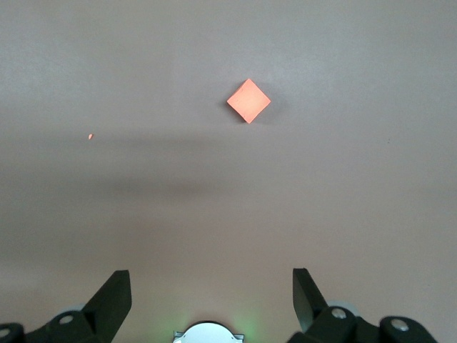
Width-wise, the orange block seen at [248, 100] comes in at 5.9 cm.
